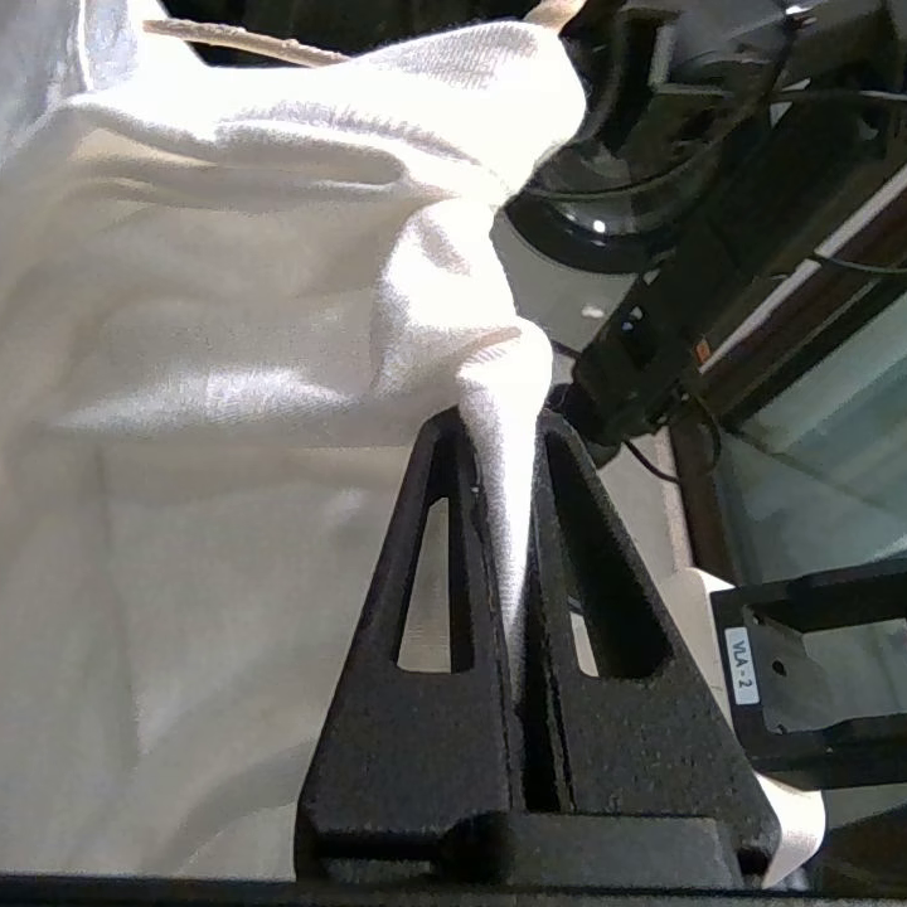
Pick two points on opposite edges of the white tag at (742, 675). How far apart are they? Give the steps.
Real span: about 3.8 cm
Edge pixels: (734, 627), (747, 704)
Span in pixels = sqrt((747 - 734)^2 + (704 - 627)^2) = 78 px
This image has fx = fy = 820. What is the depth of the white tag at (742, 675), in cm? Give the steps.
Depth = focal length * real span / span in pixels = 820 * 3.8 / 78 = 39.9 cm
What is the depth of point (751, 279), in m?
0.53
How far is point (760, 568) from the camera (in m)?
1.53
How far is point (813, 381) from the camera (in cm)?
162.9
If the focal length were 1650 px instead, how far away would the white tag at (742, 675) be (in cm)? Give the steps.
Depth = focal length * real span / span in pixels = 1650 * 3.8 / 78 = 80.4 cm
